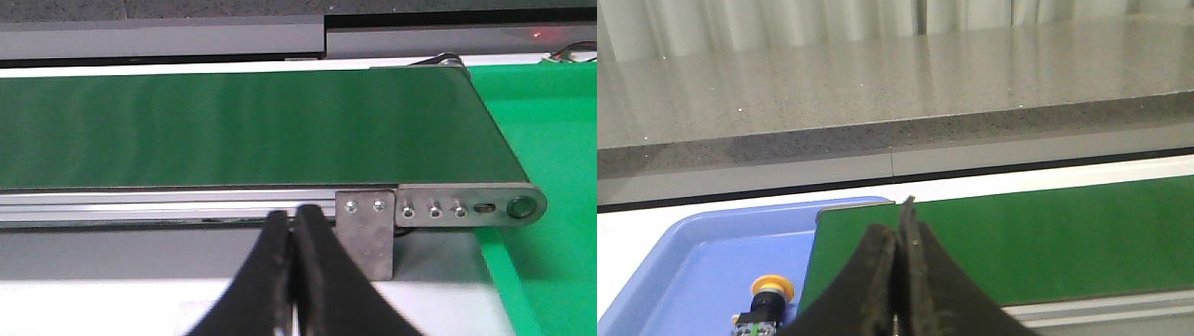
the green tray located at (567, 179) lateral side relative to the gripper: right
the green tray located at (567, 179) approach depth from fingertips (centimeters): 25.1
